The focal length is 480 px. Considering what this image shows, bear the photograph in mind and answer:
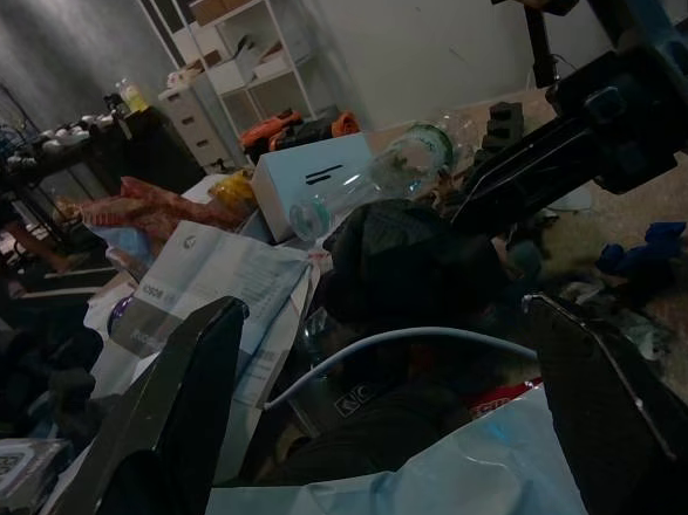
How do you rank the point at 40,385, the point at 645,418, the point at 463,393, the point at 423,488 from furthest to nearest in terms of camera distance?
the point at 40,385
the point at 463,393
the point at 423,488
the point at 645,418

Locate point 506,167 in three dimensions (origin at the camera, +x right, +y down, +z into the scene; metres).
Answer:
(0.077, -0.043, 0.226)

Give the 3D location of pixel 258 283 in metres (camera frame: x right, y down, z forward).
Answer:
(-0.059, 0.018, 0.334)

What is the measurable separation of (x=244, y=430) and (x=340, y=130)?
0.31 meters

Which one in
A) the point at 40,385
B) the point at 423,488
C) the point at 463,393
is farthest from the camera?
the point at 40,385

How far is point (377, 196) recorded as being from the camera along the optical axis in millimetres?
381

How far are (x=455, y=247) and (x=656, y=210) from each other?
0.18m

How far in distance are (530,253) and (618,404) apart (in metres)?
0.23

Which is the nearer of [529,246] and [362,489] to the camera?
[362,489]

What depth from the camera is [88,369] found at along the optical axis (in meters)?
0.37

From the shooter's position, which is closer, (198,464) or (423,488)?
(198,464)

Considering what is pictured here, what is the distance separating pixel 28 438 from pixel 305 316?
19.7 centimetres

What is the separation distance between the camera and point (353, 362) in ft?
0.86

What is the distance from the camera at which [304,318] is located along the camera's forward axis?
1.011ft

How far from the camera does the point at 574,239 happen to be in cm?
31.2

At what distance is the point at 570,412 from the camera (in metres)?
0.09

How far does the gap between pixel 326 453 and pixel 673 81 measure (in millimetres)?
214

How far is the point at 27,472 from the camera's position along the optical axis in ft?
0.87

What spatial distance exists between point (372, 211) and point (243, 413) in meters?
0.14

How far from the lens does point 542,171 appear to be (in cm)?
21.7

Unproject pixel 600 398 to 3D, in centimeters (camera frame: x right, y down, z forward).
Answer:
(4.2, 2.3, 7.8)

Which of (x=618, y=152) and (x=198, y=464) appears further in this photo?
(x=618, y=152)

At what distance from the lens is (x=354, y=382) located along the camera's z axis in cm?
26.3
